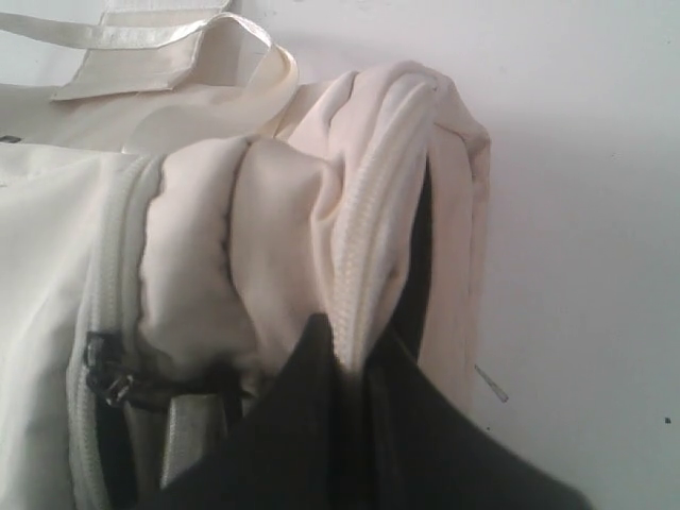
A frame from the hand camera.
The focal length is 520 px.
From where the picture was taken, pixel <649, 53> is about 314 millimetres away.
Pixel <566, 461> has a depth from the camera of 266 millimetres.
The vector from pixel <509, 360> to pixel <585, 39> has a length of 201 millimetres.
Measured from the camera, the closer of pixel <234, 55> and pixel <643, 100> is pixel <643, 100>.
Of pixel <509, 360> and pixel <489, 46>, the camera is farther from pixel <489, 46>.
